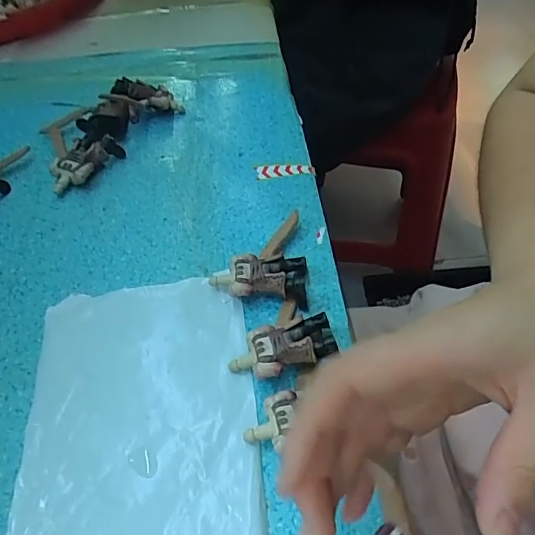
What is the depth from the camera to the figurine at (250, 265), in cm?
31.4
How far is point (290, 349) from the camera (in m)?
0.256
